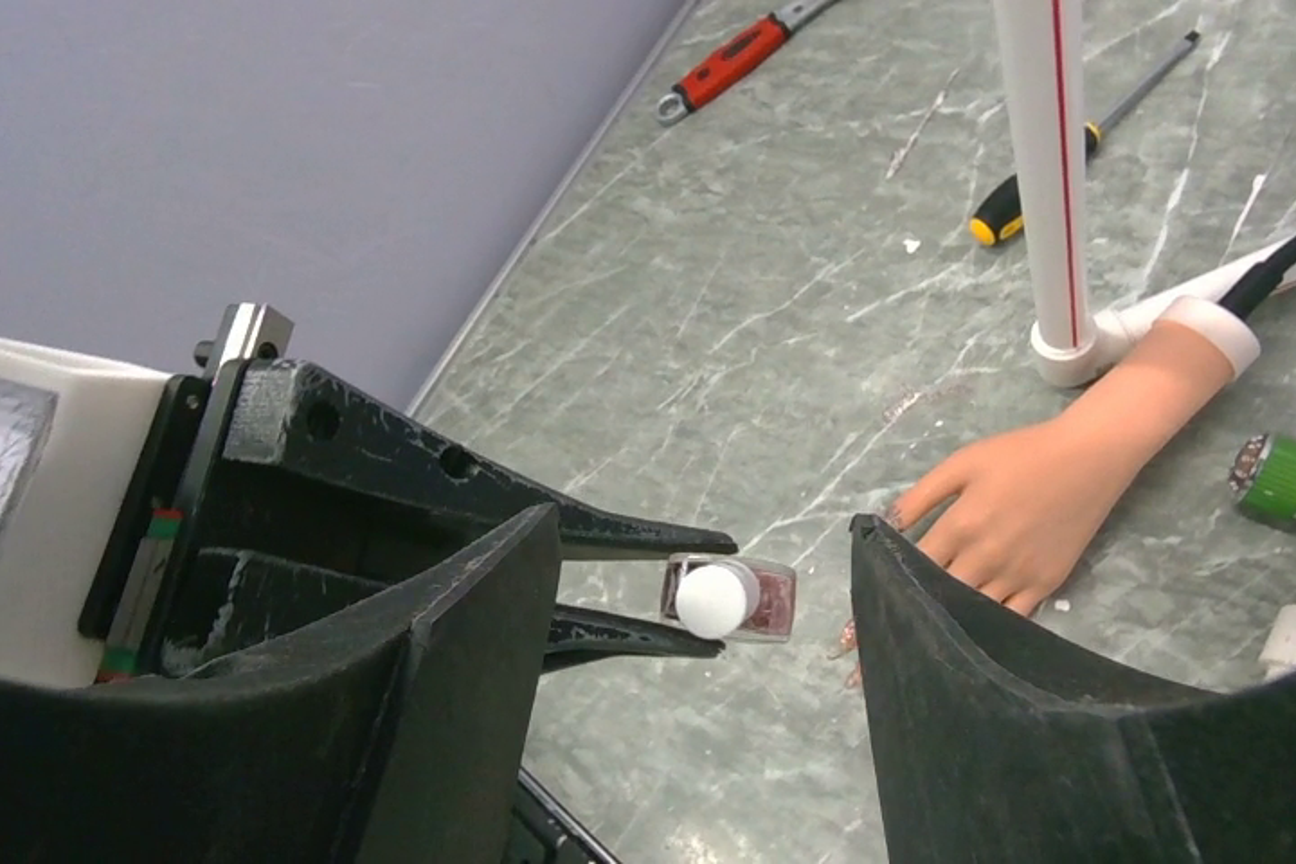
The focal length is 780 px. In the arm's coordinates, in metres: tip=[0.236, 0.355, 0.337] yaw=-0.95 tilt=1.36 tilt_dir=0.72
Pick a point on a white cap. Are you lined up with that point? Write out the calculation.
White cap: pixel (719, 585)
Going straight down, the gripper lands at: (982, 712)
Error right in the picture ≈ -0.018 m
Error up in the picture ≈ 0.001 m
Picture right, in the arm's axes = (cos(yaw), sin(yaw)) = (cos(-0.95), sin(-0.95)) = (0.582, -0.813)
Picture up, in the arm's axes = (-sin(yaw), cos(yaw)) = (0.813, 0.582)
Move = error right × picture right + error up × picture up = -0.018 × (0.582, -0.813) + 0.001 × (0.813, 0.582) = (-0.010, 0.015) m
New position = tip + move = (0.236, 0.355) + (-0.010, 0.015) = (0.226, 0.370) m
Distance to move = √((-0.010)² + 0.015²) = 0.018 m
Lined up (within 0.02 m)? 0.018 < 0.02, so yes
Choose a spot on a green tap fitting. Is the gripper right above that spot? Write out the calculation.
Green tap fitting: pixel (1291, 485)
Going straight down, the gripper lands at: (982, 712)
Error right in the picture ≈ 0.159 m
Error up in the picture ≈ 0.090 m
Picture right, in the arm's axes = (cos(yaw), sin(yaw)) = (cos(-0.95), sin(-0.95)) = (0.582, -0.813)
Picture up, in the arm's axes = (-sin(yaw), cos(yaw)) = (0.813, 0.582)
Move = error right × picture right + error up × picture up = 0.159 × (0.582, -0.813) + 0.090 × (0.813, 0.582) = (0.166, -0.077) m
New position = tip + move = (0.236, 0.355) + (0.166, -0.077) = (0.402, 0.278) m
Distance to move = √(0.166² + (-0.077)²) = 0.183 m
Lined up (within 0.02 m)? 0.183 ≥ 0.02, so no
